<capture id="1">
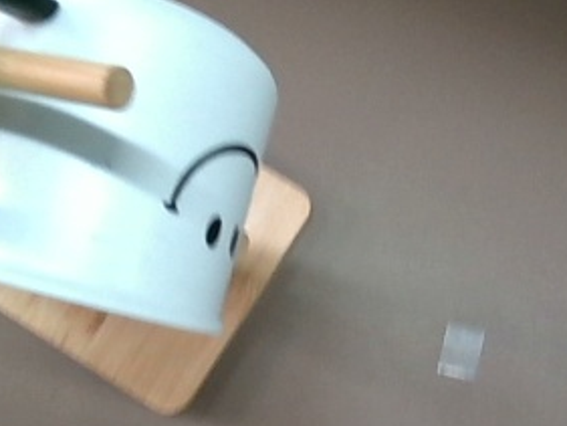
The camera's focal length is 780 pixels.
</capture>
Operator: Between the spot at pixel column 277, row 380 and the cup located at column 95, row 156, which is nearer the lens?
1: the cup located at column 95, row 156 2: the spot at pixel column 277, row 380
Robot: 1: the cup located at column 95, row 156
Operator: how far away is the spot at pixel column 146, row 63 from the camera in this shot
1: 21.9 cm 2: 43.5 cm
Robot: 1: 21.9 cm
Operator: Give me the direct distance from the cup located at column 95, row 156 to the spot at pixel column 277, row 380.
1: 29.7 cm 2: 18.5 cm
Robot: 1: 29.7 cm
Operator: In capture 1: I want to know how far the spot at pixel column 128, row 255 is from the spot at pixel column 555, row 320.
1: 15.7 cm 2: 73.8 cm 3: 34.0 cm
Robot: 3: 34.0 cm
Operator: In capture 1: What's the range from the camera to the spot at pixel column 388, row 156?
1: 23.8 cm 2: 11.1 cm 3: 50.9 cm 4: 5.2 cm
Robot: 3: 50.9 cm
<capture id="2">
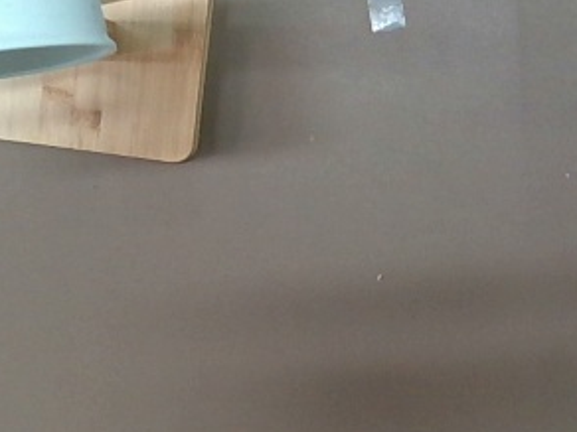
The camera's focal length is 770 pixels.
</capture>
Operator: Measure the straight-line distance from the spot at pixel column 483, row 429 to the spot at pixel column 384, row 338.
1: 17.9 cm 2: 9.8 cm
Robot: 2: 9.8 cm
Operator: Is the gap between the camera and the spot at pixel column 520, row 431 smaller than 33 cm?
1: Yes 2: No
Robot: 2: No
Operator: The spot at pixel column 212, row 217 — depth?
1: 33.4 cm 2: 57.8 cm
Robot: 2: 57.8 cm
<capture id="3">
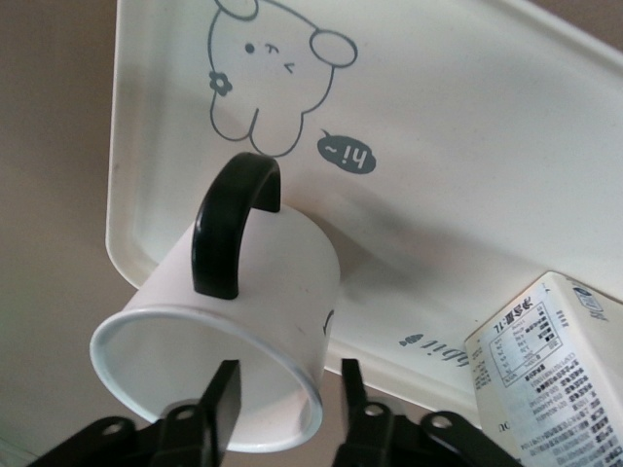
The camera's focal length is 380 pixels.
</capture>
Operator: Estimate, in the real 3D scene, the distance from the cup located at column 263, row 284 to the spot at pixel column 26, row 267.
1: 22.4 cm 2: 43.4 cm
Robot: 1: 22.4 cm
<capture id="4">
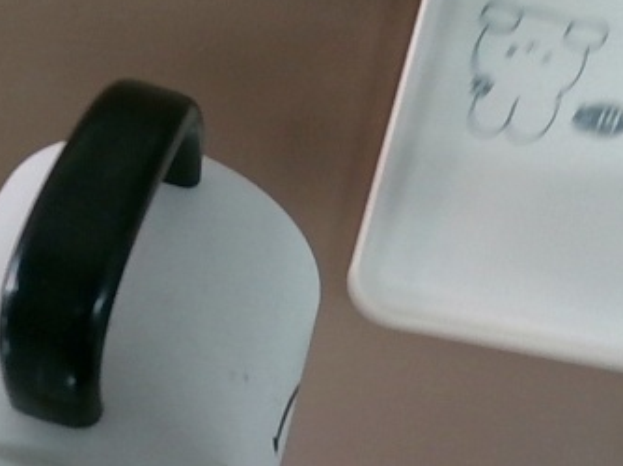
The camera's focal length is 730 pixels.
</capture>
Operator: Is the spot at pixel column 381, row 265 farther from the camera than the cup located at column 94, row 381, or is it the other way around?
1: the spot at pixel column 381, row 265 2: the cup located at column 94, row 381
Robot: 1: the spot at pixel column 381, row 265
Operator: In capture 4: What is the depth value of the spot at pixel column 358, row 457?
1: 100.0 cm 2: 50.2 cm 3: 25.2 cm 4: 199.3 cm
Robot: 2: 50.2 cm
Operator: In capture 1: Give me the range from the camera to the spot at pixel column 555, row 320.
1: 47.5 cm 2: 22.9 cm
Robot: 1: 47.5 cm
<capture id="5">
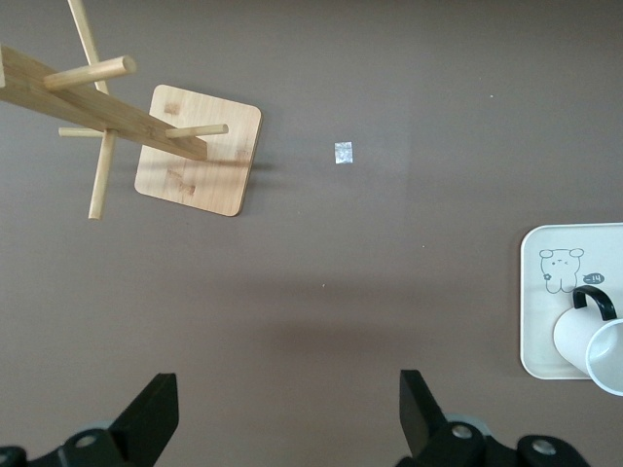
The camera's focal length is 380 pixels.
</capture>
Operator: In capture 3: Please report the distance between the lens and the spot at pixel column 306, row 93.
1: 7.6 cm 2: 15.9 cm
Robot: 2: 15.9 cm
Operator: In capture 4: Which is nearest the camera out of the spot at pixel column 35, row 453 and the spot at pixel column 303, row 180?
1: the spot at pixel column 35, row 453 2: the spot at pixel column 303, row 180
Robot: 1: the spot at pixel column 35, row 453
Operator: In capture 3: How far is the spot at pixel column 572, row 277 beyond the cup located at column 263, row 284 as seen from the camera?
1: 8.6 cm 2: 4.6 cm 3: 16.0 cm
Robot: 2: 4.6 cm
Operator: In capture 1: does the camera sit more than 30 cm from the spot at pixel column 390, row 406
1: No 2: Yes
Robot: 2: Yes
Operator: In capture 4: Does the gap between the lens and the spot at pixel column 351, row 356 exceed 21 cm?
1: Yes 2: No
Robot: 1: Yes
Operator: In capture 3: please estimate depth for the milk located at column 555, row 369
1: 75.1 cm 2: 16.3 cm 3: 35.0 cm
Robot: 2: 16.3 cm
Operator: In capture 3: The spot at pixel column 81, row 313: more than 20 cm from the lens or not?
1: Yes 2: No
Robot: 1: Yes
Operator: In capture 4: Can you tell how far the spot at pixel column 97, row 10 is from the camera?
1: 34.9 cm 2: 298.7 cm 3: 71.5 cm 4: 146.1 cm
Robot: 1: 34.9 cm
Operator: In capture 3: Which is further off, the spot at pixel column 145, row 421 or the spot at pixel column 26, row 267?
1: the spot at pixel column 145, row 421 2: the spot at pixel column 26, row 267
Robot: 1: the spot at pixel column 145, row 421
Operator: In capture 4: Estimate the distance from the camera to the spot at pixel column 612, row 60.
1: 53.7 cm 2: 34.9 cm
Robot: 2: 34.9 cm
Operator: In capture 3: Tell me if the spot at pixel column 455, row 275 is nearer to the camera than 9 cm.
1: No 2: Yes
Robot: 1: No
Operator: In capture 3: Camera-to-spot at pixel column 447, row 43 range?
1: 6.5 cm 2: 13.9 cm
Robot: 2: 13.9 cm
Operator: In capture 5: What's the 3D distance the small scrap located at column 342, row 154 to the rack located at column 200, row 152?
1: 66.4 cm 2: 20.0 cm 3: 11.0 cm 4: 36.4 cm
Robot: 2: 20.0 cm
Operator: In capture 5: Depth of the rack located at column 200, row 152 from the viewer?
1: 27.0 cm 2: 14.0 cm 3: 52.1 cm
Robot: 3: 52.1 cm
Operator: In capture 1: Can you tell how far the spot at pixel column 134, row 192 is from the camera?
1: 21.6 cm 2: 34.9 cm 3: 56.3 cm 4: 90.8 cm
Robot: 1: 21.6 cm
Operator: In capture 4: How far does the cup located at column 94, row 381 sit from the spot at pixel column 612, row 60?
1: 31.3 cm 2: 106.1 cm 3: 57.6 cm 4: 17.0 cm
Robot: 1: 31.3 cm
